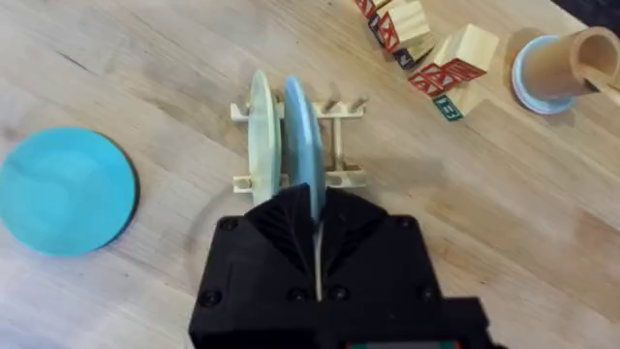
Prompt: Between the spot at pixel (109, 318) and the spot at pixel (500, 142), what's closest to the camera?
Response: the spot at pixel (109, 318)

Prompt: please estimate depth for the spot at pixel (144, 208)
Answer in mm.
Response: ~330 mm

Prompt: Tell me if the spot at pixel (76, 262) is beyond 160 mm from the camera.
Response: yes

Prompt: i need the depth for the spot at pixel (188, 74)
Answer in mm.
Response: ~336 mm

Prompt: Tell me the distance from the viewpoint to the spot at pixel (148, 307). Answer in mm.
Response: ~330 mm

